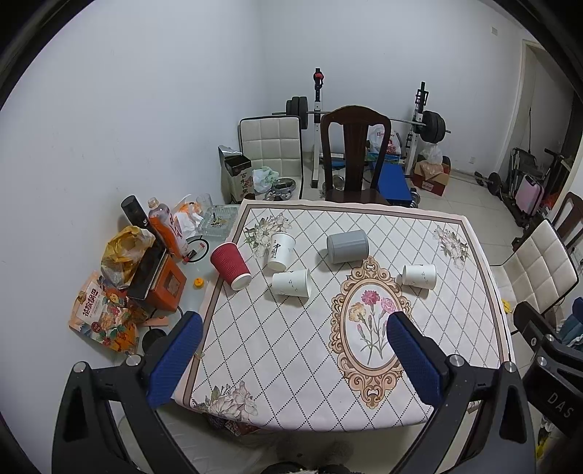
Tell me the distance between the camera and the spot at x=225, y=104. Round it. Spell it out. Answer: Forty-two inches
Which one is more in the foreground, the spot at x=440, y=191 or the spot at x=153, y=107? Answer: The spot at x=153, y=107
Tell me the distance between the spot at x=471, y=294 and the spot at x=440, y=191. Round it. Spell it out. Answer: Seventy-five inches
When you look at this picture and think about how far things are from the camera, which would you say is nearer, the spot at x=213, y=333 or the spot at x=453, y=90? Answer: The spot at x=213, y=333
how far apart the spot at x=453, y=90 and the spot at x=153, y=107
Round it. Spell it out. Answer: One hundred five inches
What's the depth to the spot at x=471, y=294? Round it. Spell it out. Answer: Twenty inches
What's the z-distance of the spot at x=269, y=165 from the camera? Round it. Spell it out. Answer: Fifty-seven inches
